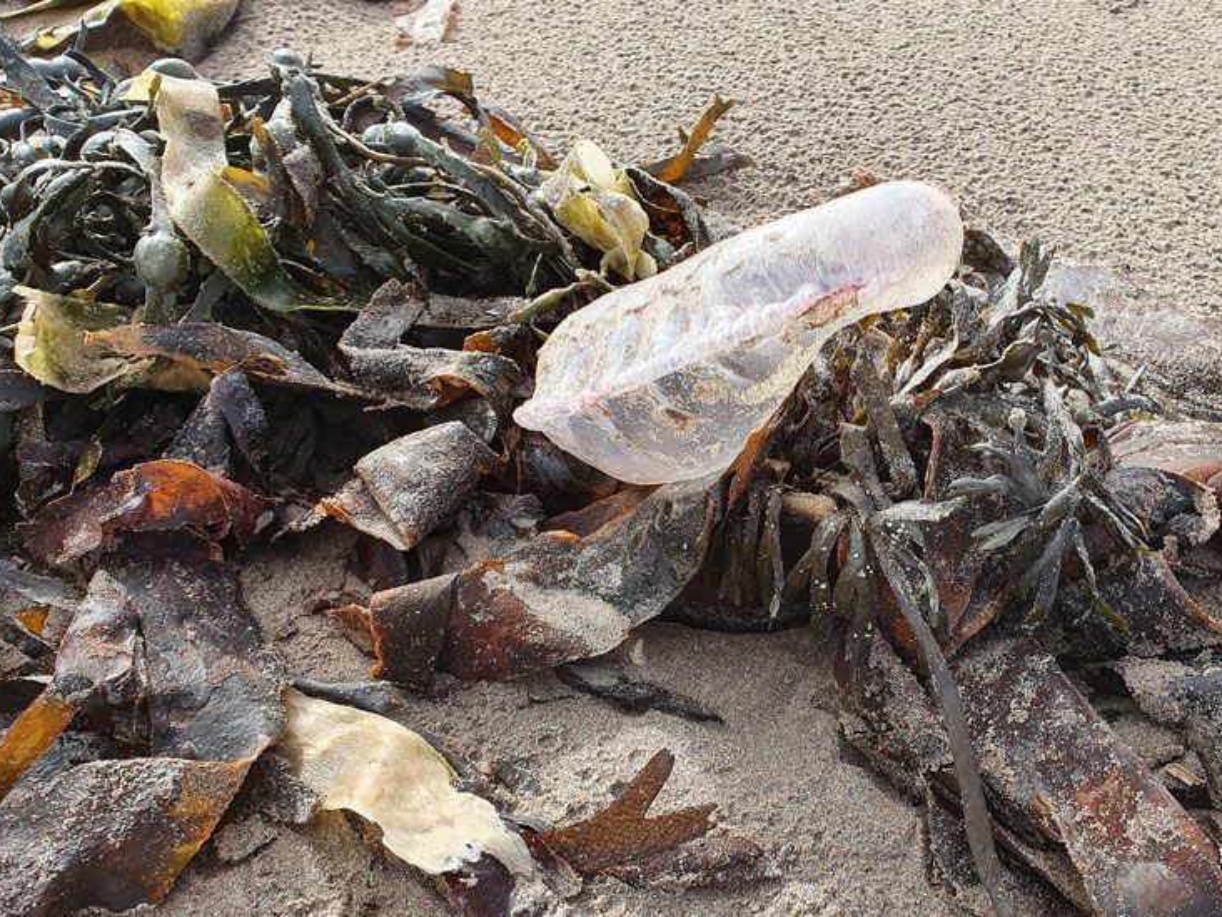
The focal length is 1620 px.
Question: What's the camera depth reading for the yellow seaweed leaf at pixel [394, 787]? No need to be exact.
Answer: Maybe 468 mm.

Question: distance camera the point at [912, 236]
No need to be exact.
Answer: 461 mm or so.

Question: What depth would a depth sensor at the camera report for the brown seaweed at pixel [545, 593]? No need to be exact.
Answer: The brown seaweed at pixel [545, 593] sits about 509 mm away.

Question: Let me check the distance from the yellow seaweed leaf at pixel [394, 787] to the brown seaweed at pixel [545, 593]. No need to be exact.
Answer: Estimated: 76 mm.

Question: How far does the point at [351, 623] lie from the point of view of this shot? No need to be exact.
Answer: The camera is 522 mm from the point at [351, 623].

